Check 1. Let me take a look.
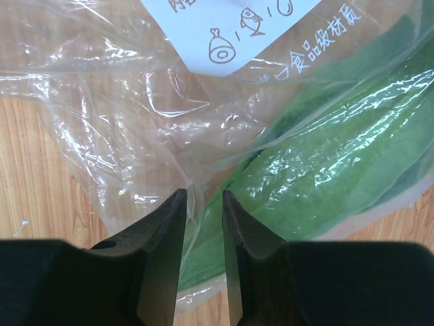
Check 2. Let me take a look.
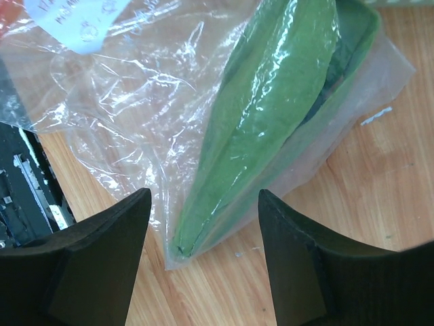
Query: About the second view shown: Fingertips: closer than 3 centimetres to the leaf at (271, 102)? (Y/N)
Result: N.
